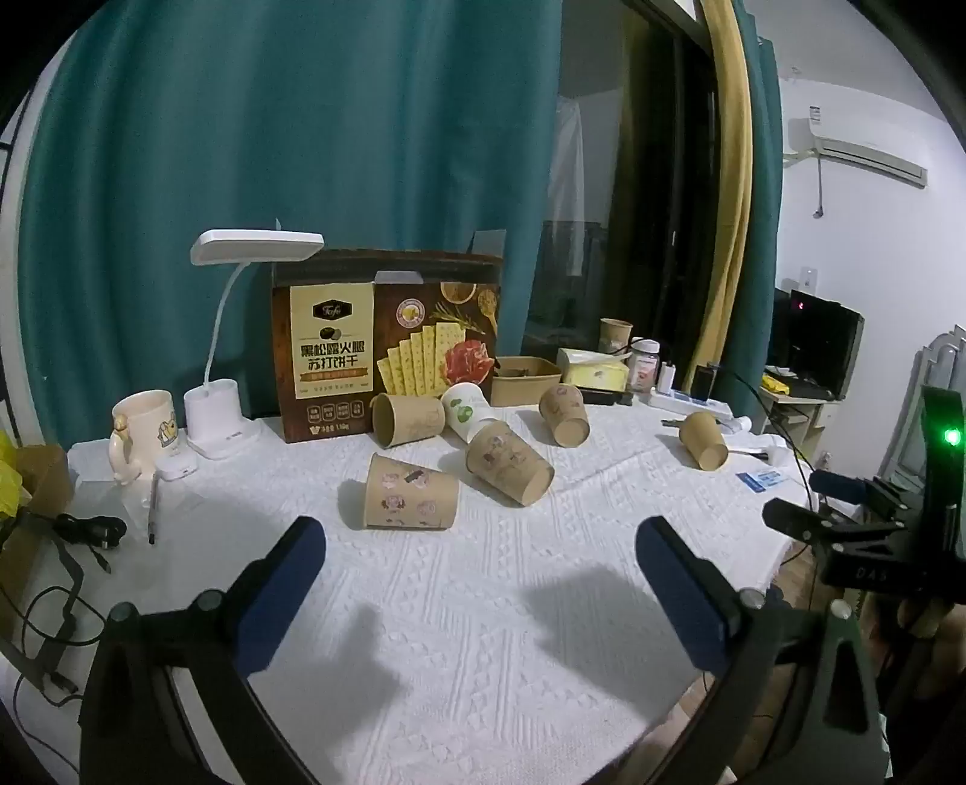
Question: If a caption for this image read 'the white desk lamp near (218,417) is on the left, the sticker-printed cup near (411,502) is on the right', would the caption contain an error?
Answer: no

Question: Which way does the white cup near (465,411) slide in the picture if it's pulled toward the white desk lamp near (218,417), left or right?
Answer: left

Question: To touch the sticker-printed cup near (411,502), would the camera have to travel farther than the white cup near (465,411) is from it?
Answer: no

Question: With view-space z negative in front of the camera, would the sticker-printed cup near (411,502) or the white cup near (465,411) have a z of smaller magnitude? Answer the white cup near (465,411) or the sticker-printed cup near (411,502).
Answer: the sticker-printed cup

